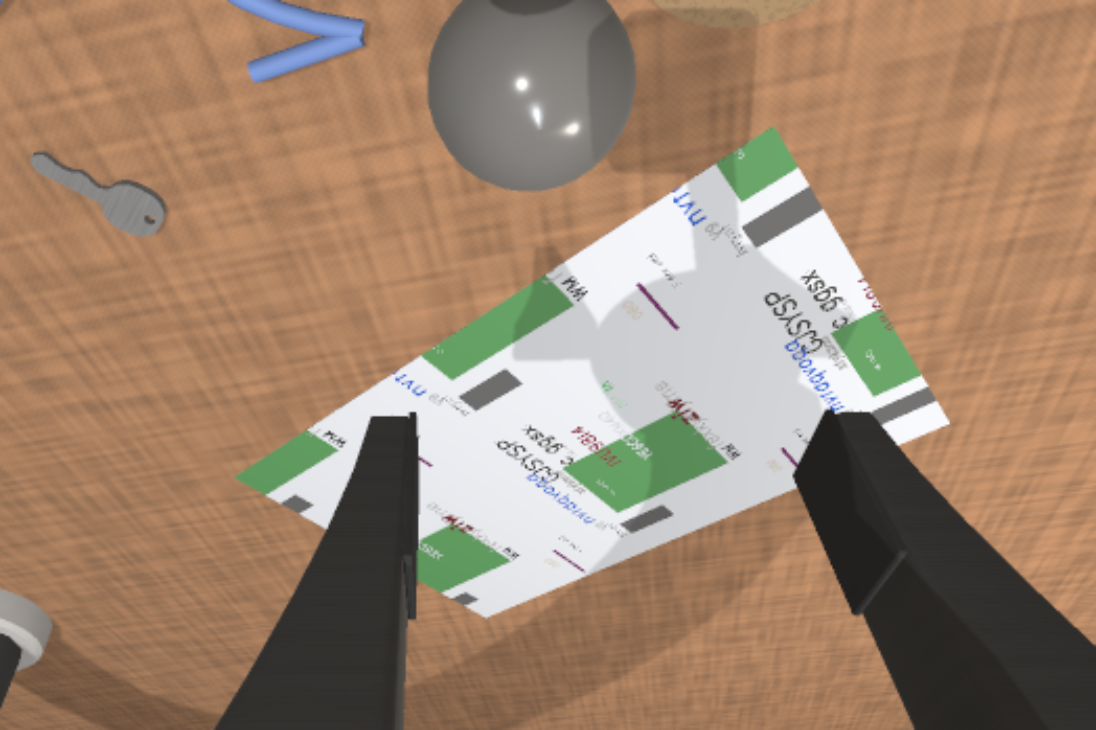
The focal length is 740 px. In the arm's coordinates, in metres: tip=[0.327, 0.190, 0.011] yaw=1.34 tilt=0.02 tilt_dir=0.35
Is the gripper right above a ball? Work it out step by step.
Ball: pixel (532, 80)
Where the gripper would land: (544, 142)
Offset right in the image ≈ -0.004 m
Offset up in the image ≈ 0.014 m
Image right, in the arm's axes = (cos(yaw), sin(yaw)) = (cos(1.34), sin(1.34)) = (0.229, 0.973)
Image up, in the arm's axes = (-sin(yaw), cos(yaw)) = (-0.973, 0.229)
Move = offset right × image right + offset up × image up = -0.004 × (0.229, 0.973) + 0.014 × (-0.973, 0.229) = (-0.015, -0.001) m
Goal = tip + move = (0.327, 0.190) + (-0.015, -0.001) = (0.312, 0.189) m
Length of the move = √((-0.015)² + (-0.001)²) = 0.015 m
Lined up (within 0.02 m)? 0.015 < 0.02, so yes
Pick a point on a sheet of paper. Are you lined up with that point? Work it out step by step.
Sheet of paper: pixel (628, 390)
Where the gripper would land: (544, 142)
Offset right in the image ≈ 0.060 m
Offset up in the image ≈ -0.158 m
Image right, in the arm's axes = (cos(yaw), sin(yaw)) = (cos(1.34), sin(1.34)) = (0.229, 0.973)
Image up, in the arm's axes = (-sin(yaw), cos(yaw)) = (-0.973, 0.229)
Move = offset right × image right + offset up × image up = 0.060 × (0.229, 0.973) + (-0.158) × (-0.973, 0.229) = (0.167, 0.022) m
Goal = tip + move = (0.327, 0.190) + (0.167, 0.022) = (0.494, 0.212) m
Length of the move = √(0.167² + 0.022²) = 0.168 m
Lined up (within 0.02 m)? 0.168 ≥ 0.02, so no
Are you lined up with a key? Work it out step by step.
Key: pixel (116, 199)
Where the gripper would land: (544, 142)
Offset right in the image ≈ -0.144 m
Offset up in the image ≈ -0.051 m
Image right, in the arm's axes = (cos(yaw), sin(yaw)) = (cos(1.34), sin(1.34)) = (0.229, 0.973)
Image up, in the arm's axes = (-sin(yaw), cos(yaw)) = (-0.973, 0.229)
Move = offset right × image right + offset up × image up = -0.144 × (0.229, 0.973) + (-0.051) × (-0.973, 0.229) = (0.017, -0.152) m
Goal = tip + move = (0.327, 0.190) + (0.017, -0.152) = (0.344, 0.038) m
Length of the move = √(0.017² + (-0.152)²) = 0.153 m
Lined up (within 0.02 m)? 0.153 ≥ 0.02, so no
